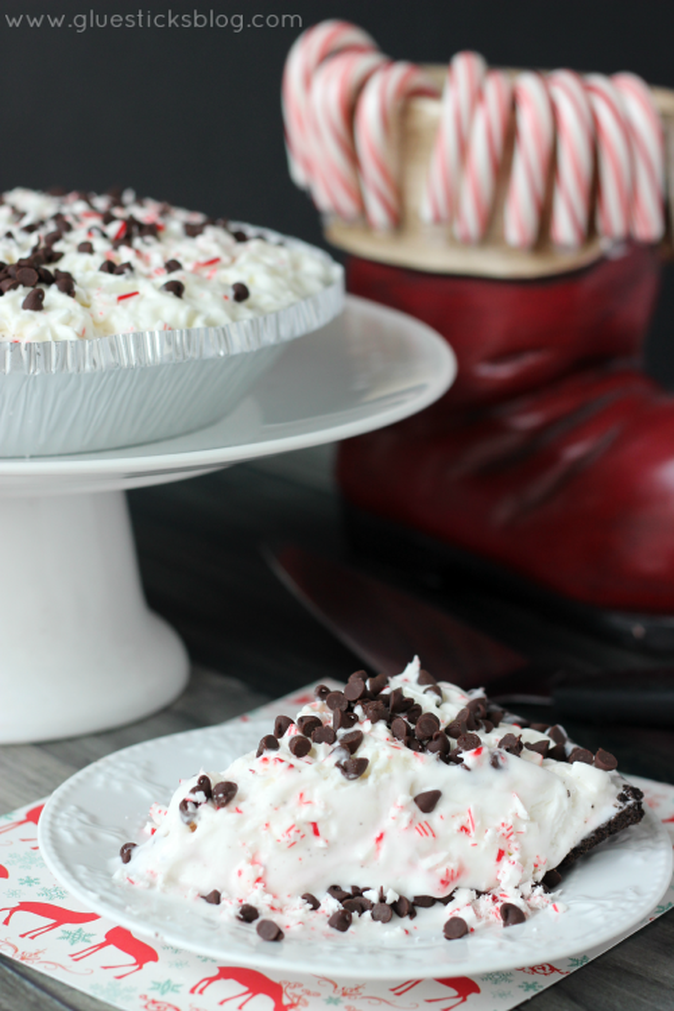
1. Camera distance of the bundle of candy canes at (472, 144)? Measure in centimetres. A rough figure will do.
62 centimetres
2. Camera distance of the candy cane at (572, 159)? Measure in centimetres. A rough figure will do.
61 centimetres
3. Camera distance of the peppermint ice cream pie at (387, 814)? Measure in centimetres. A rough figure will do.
45 centimetres
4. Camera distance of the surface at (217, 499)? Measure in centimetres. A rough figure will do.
75 centimetres
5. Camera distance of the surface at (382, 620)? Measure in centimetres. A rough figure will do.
59 centimetres
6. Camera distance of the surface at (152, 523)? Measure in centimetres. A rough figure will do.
73 centimetres
